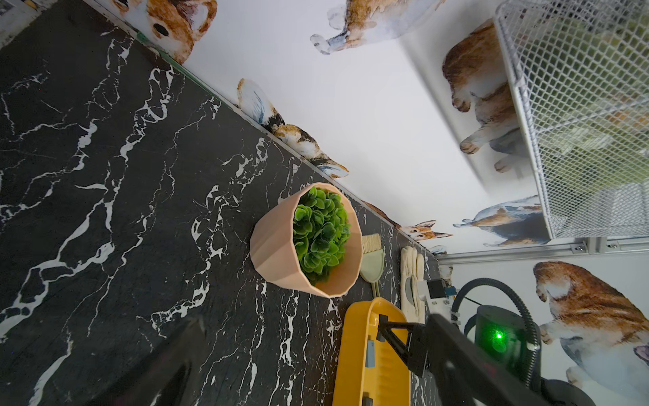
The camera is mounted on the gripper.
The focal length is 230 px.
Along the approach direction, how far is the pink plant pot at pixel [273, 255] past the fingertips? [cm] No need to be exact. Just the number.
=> 15
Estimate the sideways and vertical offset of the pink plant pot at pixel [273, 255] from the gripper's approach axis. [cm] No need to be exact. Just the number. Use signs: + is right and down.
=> (-5, 9)
